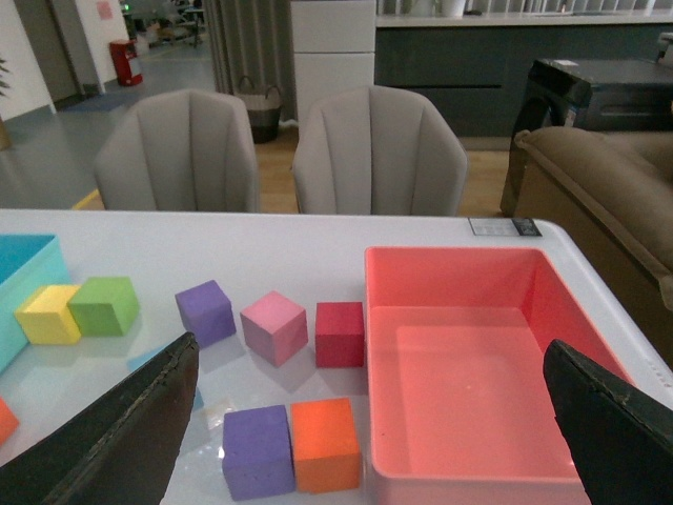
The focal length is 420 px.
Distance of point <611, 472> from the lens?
8 centimeters.
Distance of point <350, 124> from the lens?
108 centimeters.
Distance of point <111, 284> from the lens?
60 centimeters.
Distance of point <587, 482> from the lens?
8 centimeters.
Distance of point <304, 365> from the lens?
55 centimeters.
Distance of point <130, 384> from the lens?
8 centimeters.
